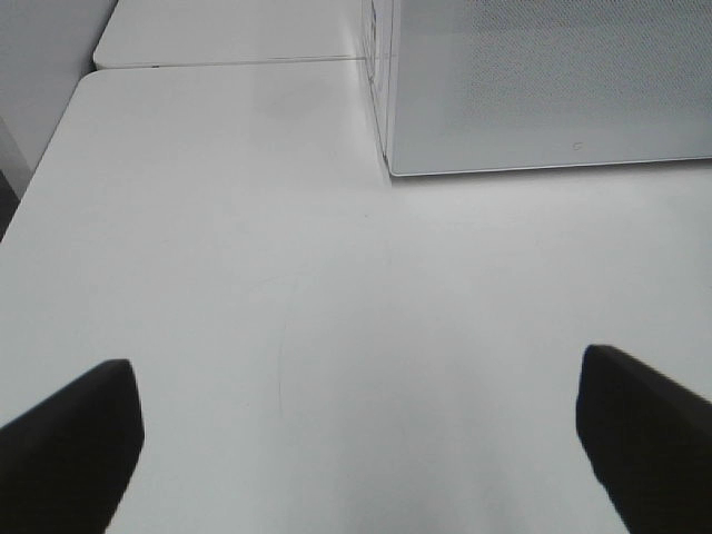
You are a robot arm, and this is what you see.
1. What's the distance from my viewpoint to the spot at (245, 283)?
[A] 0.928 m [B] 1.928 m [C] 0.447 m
[C]
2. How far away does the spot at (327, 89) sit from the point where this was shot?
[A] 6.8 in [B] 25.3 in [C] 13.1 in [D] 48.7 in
[B]
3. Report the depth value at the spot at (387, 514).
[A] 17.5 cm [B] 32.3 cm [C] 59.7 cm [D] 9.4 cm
[B]
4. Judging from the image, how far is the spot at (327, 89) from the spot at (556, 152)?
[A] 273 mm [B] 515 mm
[A]
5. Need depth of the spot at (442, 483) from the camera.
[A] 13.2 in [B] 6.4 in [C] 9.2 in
[A]
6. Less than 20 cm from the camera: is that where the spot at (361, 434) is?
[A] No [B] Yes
[A]
